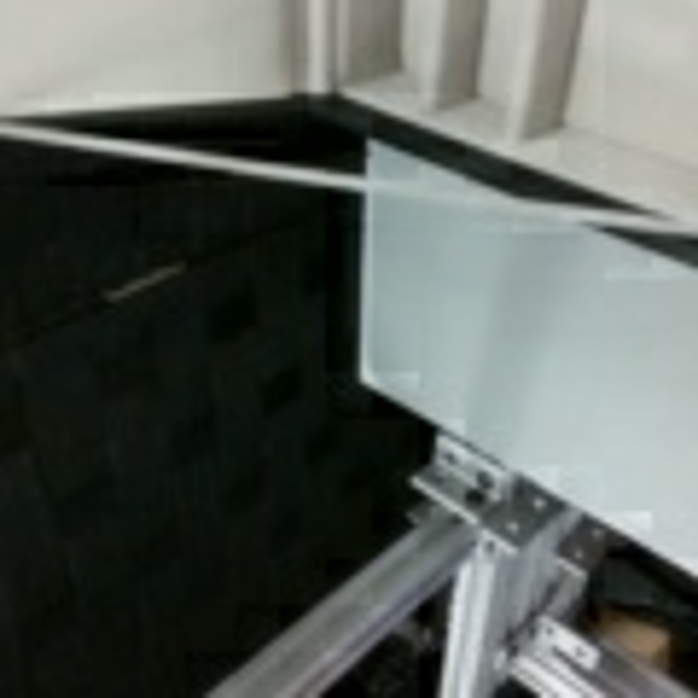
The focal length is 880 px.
So is the spot at pixel [660, 596] further from the camera than 30 inches, would you say? Answer yes or no.

yes

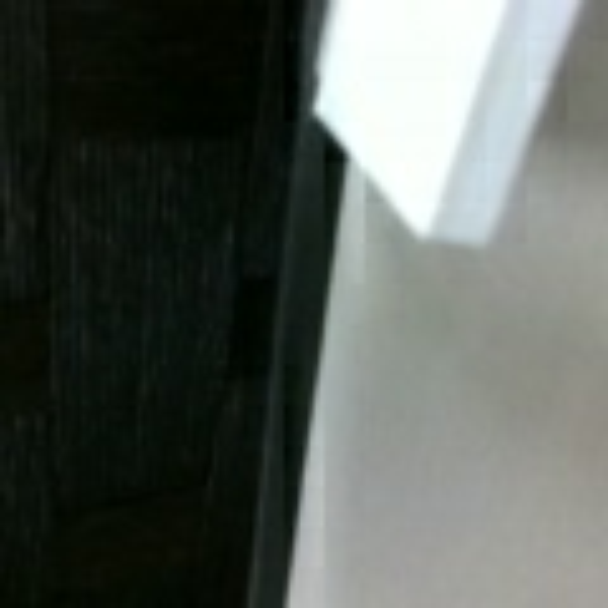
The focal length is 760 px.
So is the spot at pixel [255, 342] further from the camera than 10 inches, would you say? Answer yes or no.

no

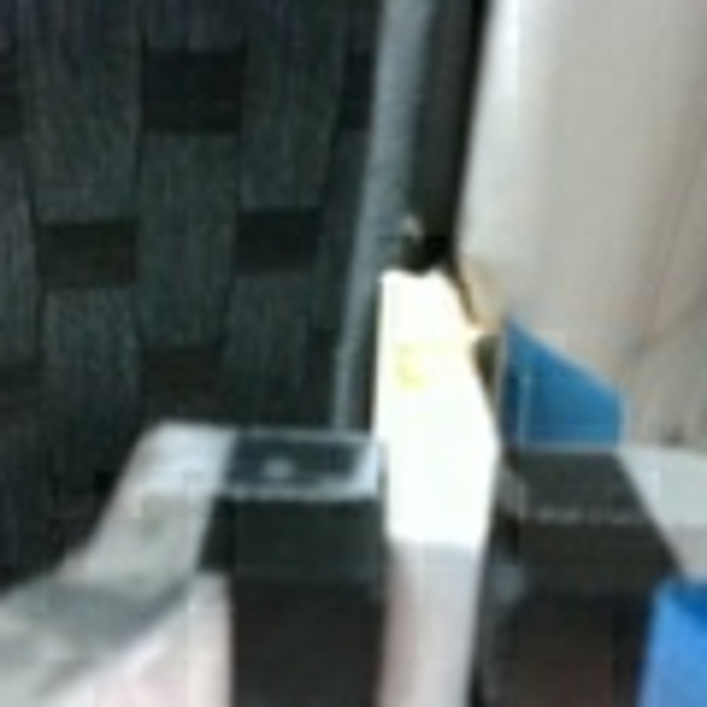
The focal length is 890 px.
So is the spot at pixel [120, 433] further from the camera than 27 inches, would you say? Answer yes or no.

no

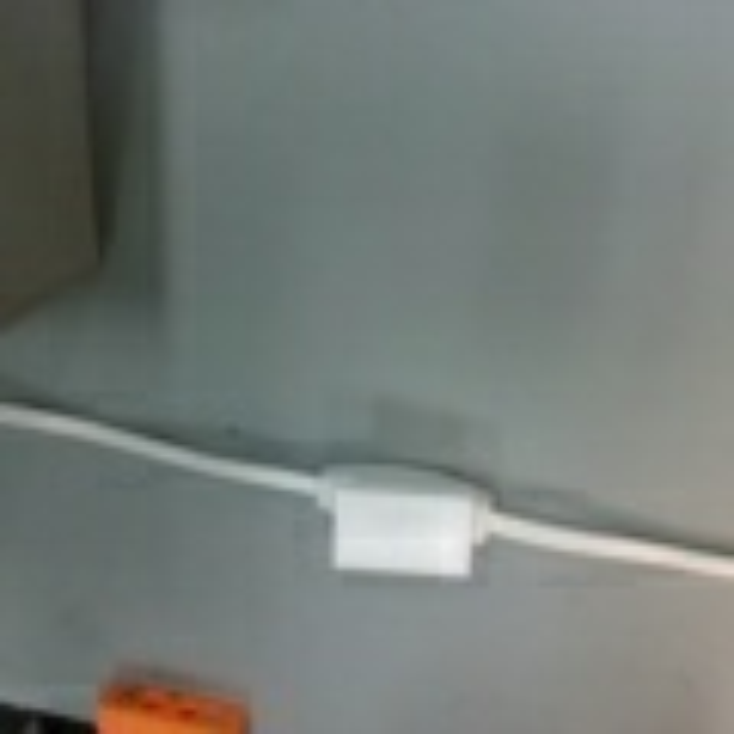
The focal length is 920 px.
So is the spot at pixel [431, 645] further from the camera than 29 inches, would you say? Answer yes or no.

no

